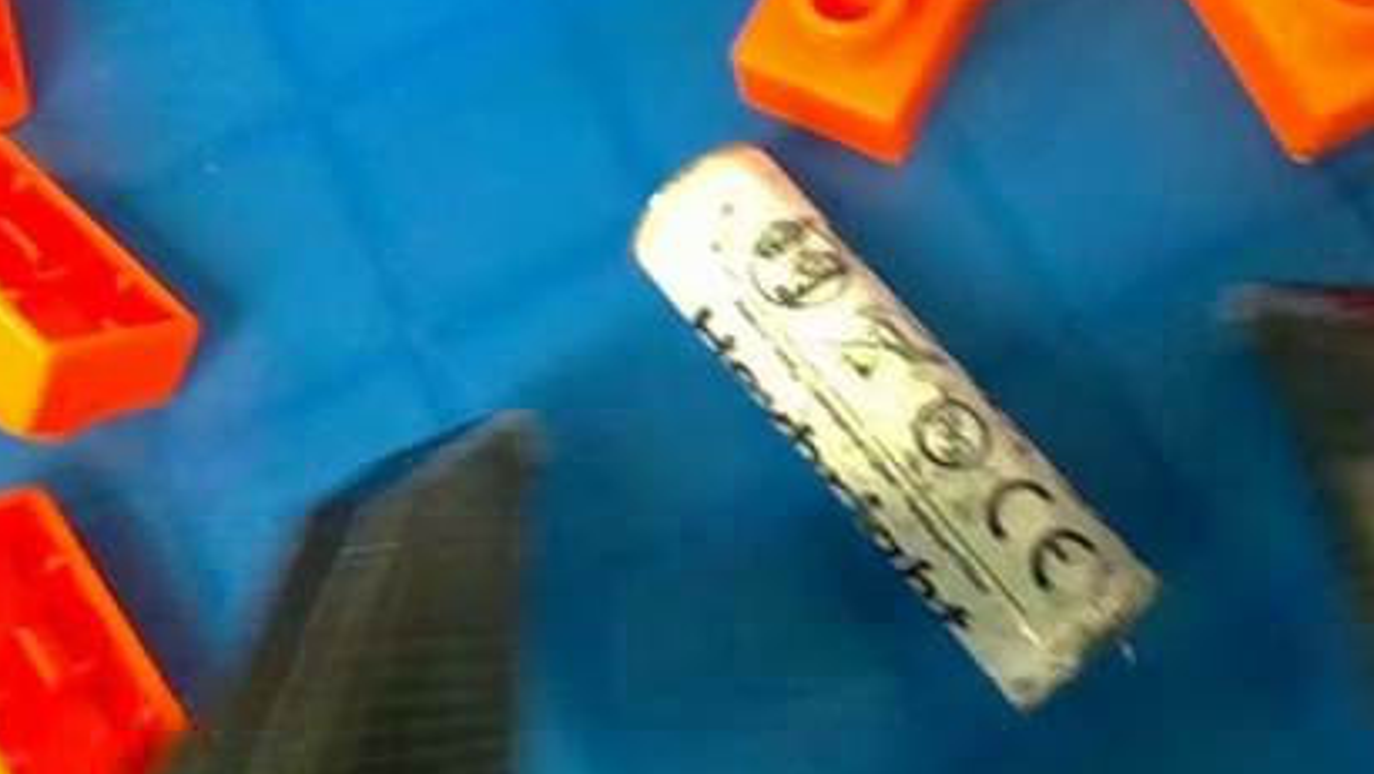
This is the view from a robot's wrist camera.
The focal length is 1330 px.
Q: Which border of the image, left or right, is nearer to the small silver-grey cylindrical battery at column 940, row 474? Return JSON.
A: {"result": "right"}
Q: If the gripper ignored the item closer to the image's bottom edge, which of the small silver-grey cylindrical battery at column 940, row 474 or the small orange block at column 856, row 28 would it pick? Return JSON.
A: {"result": "the small orange block"}
